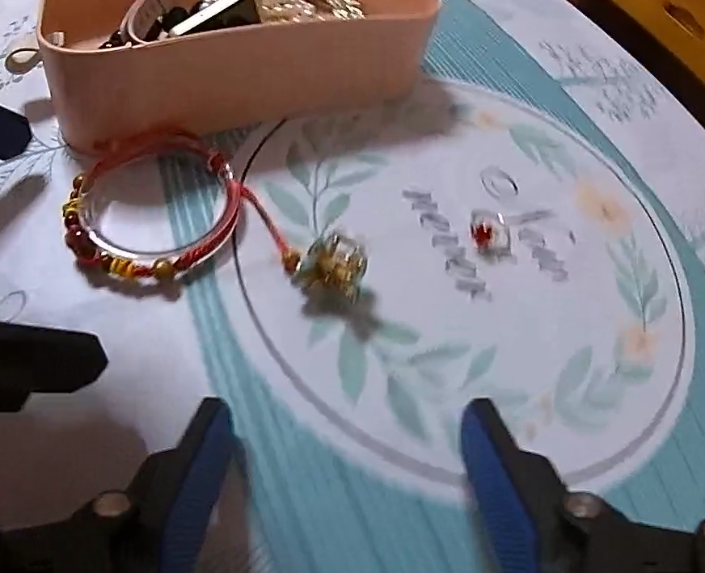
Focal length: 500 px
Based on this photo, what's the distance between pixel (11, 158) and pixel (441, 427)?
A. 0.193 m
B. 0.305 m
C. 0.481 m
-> A.
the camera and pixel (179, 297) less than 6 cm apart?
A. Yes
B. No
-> B.
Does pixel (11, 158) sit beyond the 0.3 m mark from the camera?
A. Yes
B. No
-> B.
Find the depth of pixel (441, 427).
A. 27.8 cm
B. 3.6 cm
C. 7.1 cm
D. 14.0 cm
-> D.
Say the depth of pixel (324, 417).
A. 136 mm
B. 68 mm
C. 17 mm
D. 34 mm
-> A.
